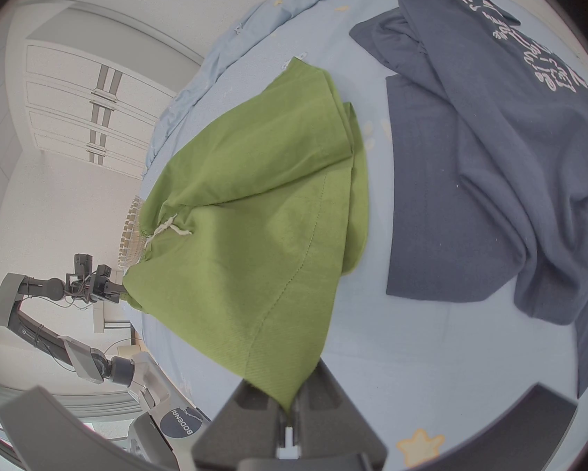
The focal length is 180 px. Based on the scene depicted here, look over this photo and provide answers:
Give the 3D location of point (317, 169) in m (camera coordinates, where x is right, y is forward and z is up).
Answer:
(0.019, 0.142, 0.053)

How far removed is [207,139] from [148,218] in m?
0.253

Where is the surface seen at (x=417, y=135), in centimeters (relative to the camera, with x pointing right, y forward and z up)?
(9.3, 11.1, 7.6)

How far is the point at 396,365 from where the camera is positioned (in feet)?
0.296

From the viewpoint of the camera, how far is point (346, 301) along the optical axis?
12.0cm

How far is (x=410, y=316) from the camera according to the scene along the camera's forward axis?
0.094 metres

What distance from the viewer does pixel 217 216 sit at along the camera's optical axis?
16.2 centimetres

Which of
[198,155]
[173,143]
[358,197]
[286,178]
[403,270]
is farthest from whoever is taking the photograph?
[173,143]

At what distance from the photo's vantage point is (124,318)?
6.988 feet

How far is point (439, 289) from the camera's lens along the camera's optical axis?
0.087 meters

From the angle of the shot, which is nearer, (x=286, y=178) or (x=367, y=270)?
(x=367, y=270)

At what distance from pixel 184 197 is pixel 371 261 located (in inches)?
8.80

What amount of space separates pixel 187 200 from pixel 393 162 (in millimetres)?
227

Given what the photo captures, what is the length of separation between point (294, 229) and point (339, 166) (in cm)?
6.2

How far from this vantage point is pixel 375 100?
0.138 m

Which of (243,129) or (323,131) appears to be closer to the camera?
(323,131)

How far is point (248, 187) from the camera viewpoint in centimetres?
16.6

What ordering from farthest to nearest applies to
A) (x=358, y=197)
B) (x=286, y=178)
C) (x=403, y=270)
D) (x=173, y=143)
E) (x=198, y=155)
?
(x=173, y=143)
(x=198, y=155)
(x=286, y=178)
(x=358, y=197)
(x=403, y=270)

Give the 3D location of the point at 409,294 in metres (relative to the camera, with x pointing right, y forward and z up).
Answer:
(0.072, 0.097, -0.035)

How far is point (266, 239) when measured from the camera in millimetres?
138

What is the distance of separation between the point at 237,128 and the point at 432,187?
184 millimetres

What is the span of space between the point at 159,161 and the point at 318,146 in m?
0.957
